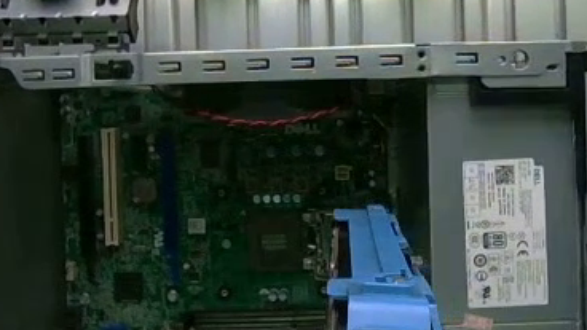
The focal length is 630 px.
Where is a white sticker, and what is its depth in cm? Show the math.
Position in the image: (503, 190)
Edge pixels: (502, 159), (508, 306)
Span in pixels = √((508 - 502)² + (306 - 159)²) = 147 px
Physical span ≈ 7.7 cm
Depth = focal length · physical span / span in pixels = 630 · 7.7 / 147 = 33.0 cm
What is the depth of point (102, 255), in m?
0.47
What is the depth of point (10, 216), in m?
0.36
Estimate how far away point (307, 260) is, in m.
0.47
